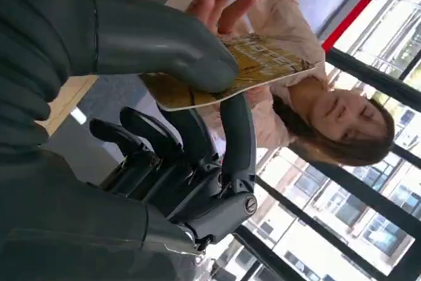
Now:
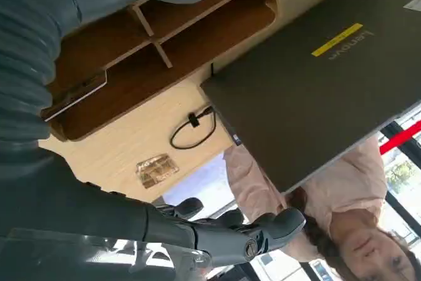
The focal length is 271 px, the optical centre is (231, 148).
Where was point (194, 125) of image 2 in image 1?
out of view
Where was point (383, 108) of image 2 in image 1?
out of view
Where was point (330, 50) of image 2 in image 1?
out of view
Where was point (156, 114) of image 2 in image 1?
out of view
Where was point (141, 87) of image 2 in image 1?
out of view
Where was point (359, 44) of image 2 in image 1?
out of view
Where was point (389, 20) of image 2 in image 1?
out of view
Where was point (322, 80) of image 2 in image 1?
out of view
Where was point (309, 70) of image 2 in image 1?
out of view
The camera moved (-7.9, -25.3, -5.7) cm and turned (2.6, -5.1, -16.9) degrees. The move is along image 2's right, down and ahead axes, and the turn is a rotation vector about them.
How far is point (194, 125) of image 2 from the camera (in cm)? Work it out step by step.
In image 1: out of view, so can't triangulate
Depth by eye ~ 48.5 cm
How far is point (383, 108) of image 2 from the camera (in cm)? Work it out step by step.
In image 1: out of view, so can't triangulate
Depth by eye ~ 26.2 cm
